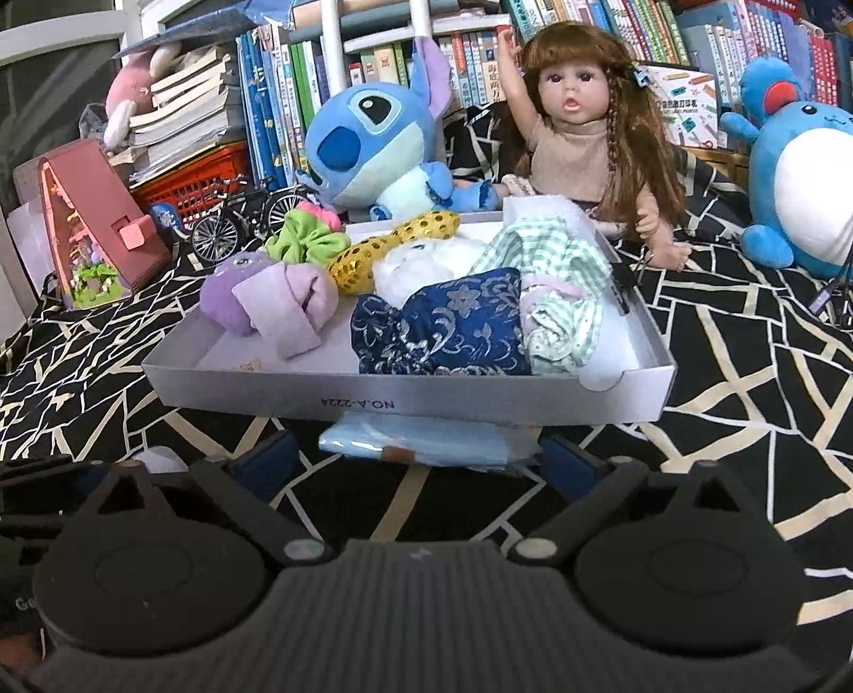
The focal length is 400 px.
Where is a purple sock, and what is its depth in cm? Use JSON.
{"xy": [230, 301], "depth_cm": 26.3}
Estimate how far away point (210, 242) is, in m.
0.45
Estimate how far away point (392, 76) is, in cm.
40.6
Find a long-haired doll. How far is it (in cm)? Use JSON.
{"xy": [581, 139], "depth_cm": 30.7}
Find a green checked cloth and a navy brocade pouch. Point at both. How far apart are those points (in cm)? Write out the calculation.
Green checked cloth: pixel (560, 299), depth ≈ 19.1 cm
Navy brocade pouch: pixel (453, 331), depth ≈ 18.6 cm
Gap in the image plane ≈ 5.7 cm
Depth gap = 19.1 − 18.6 = 0.5 cm
Total distance = √(gap in the image plane² + depth gap²) = √(5.7² + 0.5²) = 5.7 cm
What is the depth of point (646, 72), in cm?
24.4
